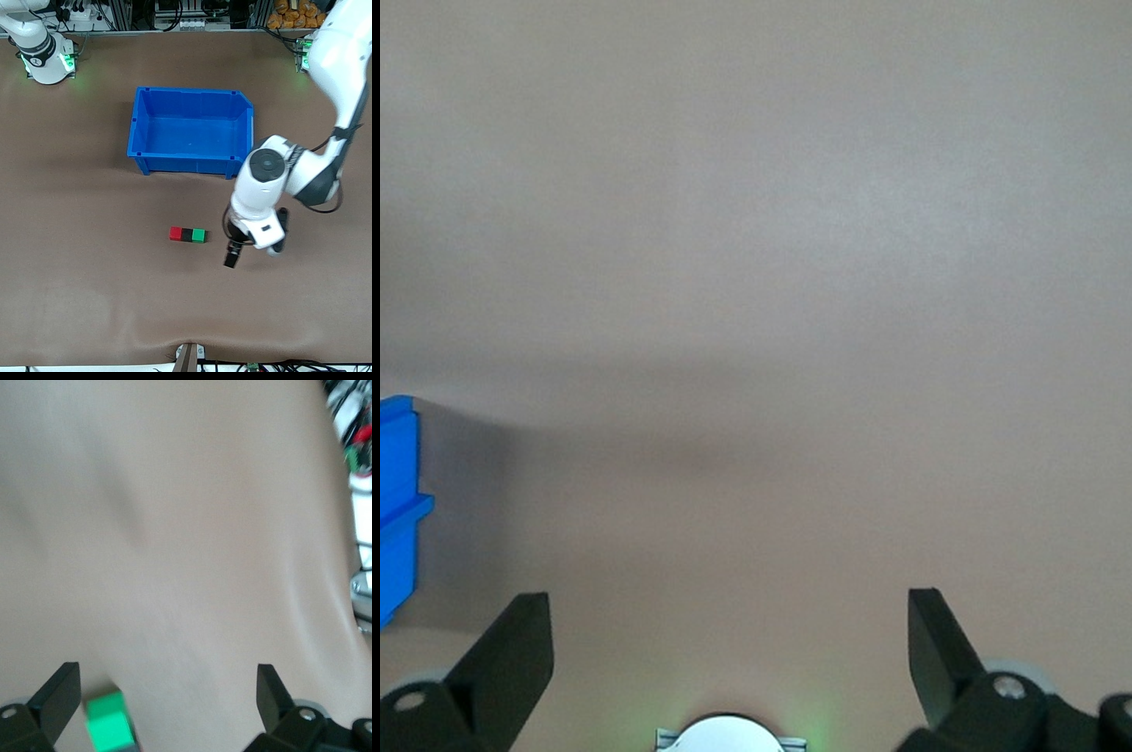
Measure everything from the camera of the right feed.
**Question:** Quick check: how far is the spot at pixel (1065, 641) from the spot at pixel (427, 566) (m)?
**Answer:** ~0.762 m

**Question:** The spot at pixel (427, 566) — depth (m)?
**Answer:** ~0.729 m

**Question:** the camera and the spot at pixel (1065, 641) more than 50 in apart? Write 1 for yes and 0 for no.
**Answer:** 0

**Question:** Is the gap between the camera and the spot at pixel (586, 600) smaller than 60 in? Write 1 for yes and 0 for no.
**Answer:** 1

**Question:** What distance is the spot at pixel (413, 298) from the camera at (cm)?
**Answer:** ~67.0 cm

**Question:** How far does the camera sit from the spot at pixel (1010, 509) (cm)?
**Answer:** ~67.3 cm

